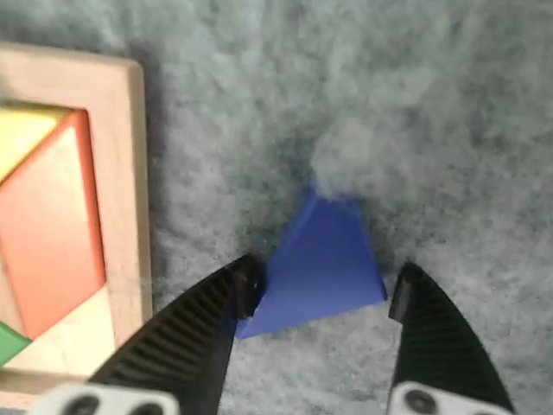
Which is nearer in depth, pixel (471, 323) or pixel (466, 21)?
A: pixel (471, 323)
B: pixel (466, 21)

B

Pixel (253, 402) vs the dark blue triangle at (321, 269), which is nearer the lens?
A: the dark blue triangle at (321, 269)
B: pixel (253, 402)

A

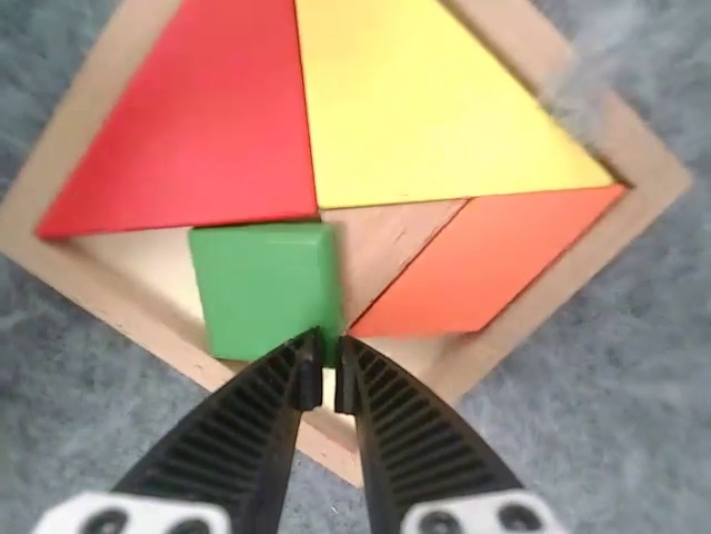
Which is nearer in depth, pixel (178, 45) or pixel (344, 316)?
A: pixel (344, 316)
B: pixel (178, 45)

B

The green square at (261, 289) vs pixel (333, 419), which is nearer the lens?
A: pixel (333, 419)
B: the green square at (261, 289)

B

